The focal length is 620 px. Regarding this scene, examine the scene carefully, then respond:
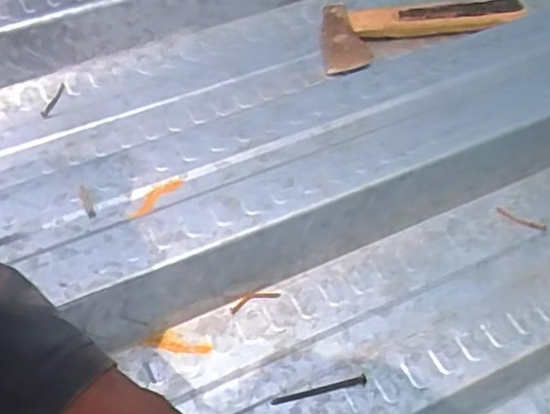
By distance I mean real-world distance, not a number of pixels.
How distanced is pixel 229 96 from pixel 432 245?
0.840 feet

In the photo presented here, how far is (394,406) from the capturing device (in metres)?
0.48

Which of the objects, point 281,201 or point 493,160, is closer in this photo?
point 281,201

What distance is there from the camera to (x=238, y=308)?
1.705ft

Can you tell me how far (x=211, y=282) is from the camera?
509 millimetres

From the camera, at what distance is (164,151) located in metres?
0.55

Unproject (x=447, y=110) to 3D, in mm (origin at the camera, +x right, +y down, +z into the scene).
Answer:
(162, -91, 588)

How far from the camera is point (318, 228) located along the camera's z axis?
0.53m

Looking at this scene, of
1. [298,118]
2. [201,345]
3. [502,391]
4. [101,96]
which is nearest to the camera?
[502,391]

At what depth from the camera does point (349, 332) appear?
0.51 m

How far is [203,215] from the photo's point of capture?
1.685 feet

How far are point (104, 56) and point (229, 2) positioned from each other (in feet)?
0.51

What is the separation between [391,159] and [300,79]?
0.17 metres

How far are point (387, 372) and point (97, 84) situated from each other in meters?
0.42

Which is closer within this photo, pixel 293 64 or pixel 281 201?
pixel 281 201

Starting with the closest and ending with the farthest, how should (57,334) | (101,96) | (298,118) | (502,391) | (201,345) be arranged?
(57,334) → (502,391) → (201,345) → (298,118) → (101,96)

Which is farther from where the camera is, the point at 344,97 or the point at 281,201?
the point at 344,97

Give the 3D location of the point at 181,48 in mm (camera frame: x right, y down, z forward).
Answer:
(-104, -177, 690)

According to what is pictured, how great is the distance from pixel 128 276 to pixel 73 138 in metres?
0.20

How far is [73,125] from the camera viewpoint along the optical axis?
0.62m

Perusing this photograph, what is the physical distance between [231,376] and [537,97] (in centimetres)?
38.0

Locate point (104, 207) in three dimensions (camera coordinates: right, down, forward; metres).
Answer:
(-0.142, 0.001, 0.517)

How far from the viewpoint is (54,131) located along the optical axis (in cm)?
62.3
